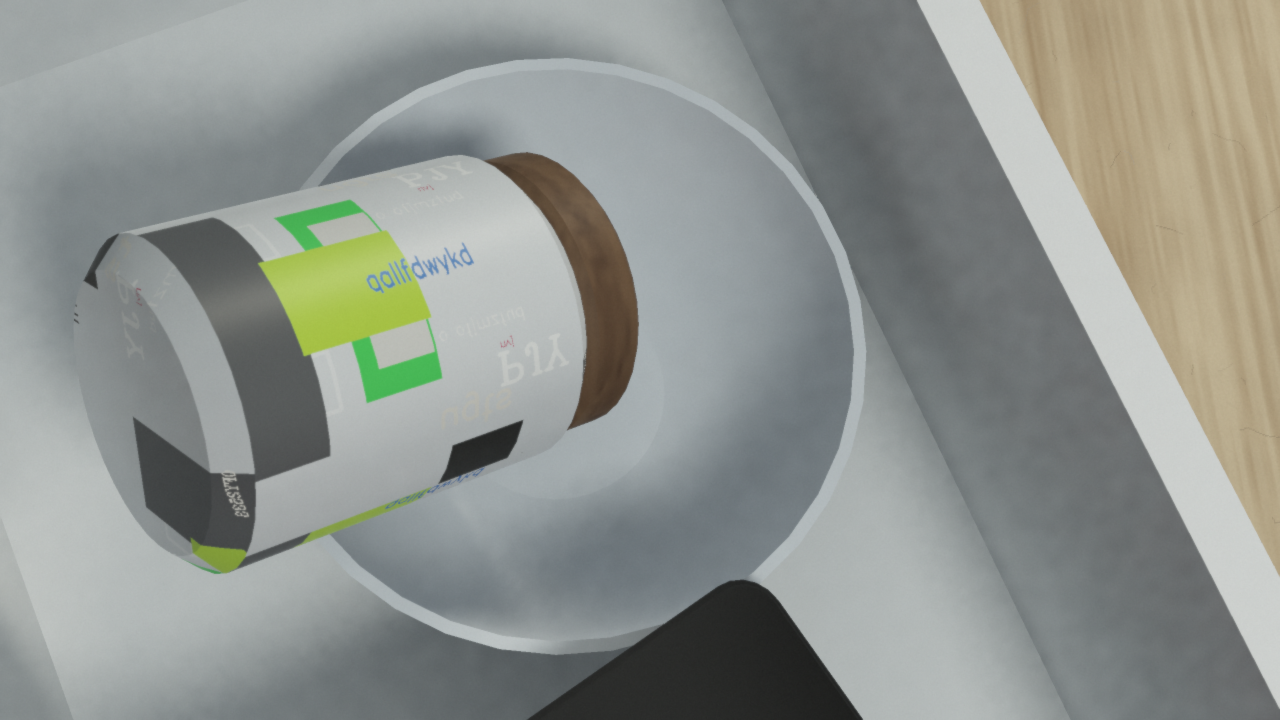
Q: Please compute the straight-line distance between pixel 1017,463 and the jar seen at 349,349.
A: 17.1 cm
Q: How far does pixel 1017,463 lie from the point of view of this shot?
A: 39.8 cm
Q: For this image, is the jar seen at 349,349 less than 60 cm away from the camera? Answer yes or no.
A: yes
